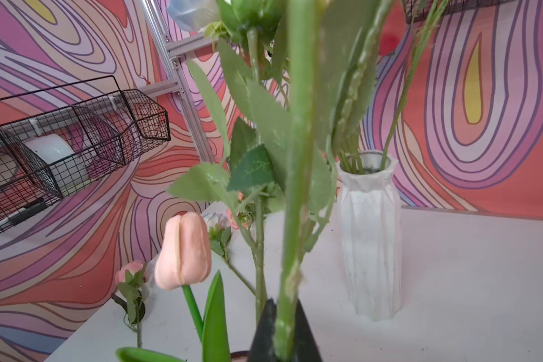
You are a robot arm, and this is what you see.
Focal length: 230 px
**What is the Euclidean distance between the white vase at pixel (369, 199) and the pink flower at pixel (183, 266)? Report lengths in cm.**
21.3 cm

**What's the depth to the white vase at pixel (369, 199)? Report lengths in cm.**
27.2 cm

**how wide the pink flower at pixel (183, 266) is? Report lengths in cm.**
2.9 cm

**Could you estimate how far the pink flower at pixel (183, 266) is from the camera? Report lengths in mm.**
136 mm

